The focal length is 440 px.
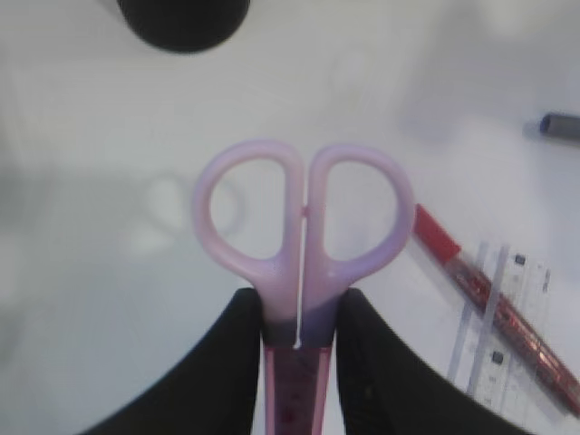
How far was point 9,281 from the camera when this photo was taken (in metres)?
0.237

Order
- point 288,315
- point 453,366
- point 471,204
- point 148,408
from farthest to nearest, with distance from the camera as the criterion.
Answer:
point 471,204
point 453,366
point 288,315
point 148,408

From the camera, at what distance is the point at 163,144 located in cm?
26.0

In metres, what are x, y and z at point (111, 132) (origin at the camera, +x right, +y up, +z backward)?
(-0.104, 0.041, -0.261)

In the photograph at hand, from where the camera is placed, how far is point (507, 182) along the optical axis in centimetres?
25.8

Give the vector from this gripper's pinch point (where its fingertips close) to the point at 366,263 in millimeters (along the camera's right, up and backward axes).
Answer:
(17, 16, 7)

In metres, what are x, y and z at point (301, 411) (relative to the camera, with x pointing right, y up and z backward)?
(0.003, -0.057, -0.122)

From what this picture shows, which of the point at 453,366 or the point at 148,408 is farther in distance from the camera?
the point at 453,366

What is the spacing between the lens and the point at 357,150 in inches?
4.15

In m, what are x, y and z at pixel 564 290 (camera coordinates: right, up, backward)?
(0.147, -0.047, -0.242)

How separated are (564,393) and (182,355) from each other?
0.622 feet

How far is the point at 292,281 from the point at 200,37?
197 millimetres

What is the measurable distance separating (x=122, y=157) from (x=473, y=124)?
8.14 inches

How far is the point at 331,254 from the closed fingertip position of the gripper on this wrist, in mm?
125

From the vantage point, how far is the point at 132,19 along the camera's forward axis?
0.854 ft

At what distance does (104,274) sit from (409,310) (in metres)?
0.163

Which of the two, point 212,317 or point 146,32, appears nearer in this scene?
point 212,317

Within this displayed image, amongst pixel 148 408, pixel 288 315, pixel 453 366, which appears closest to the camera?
pixel 148 408

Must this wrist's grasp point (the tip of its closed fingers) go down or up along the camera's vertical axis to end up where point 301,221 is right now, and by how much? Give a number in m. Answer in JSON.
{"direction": "up", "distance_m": 0.027}

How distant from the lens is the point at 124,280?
0.239m

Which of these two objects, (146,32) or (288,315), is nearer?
(288,315)

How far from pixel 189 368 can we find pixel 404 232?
61 millimetres

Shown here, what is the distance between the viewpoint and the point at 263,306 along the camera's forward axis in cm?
11.3

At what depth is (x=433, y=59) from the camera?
0.916ft

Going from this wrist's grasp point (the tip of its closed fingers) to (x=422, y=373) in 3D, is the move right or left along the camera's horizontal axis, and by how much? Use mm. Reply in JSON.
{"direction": "right", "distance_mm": 21}

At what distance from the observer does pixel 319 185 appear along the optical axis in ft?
0.348

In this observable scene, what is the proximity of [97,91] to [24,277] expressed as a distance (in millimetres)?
113
